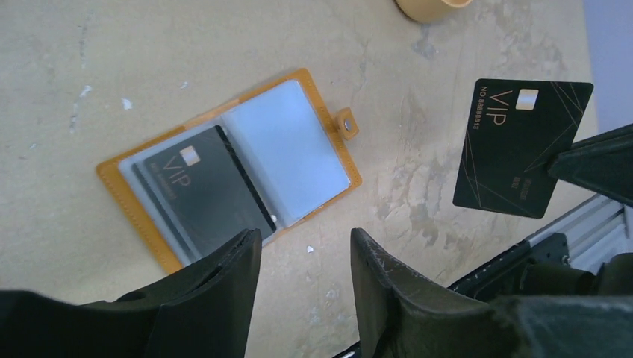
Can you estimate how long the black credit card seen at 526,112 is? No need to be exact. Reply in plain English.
Probably 8 centimeters.

